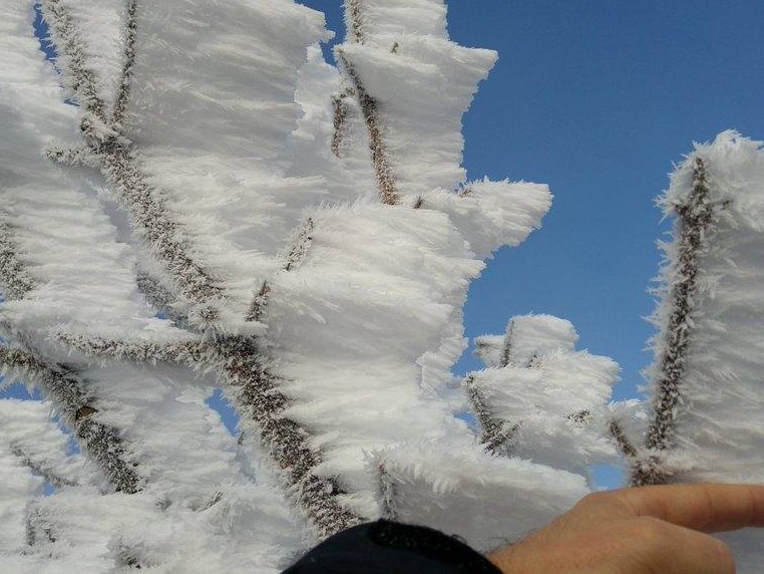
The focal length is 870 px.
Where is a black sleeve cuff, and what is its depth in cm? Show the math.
Location: (392, 551)
Edge pixels: (291, 566), (502, 573)
Size in the image = sqrt((502 - 291)**2 + (573 - 566)**2) = 211 px
Real size ~ 9.5 cm
Distance from the camera = focal length * real size / size in the image = 870 * 9.5 / 211 = 39.2 cm
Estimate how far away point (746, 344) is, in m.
0.478
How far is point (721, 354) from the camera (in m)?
0.475
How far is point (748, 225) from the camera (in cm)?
44.2
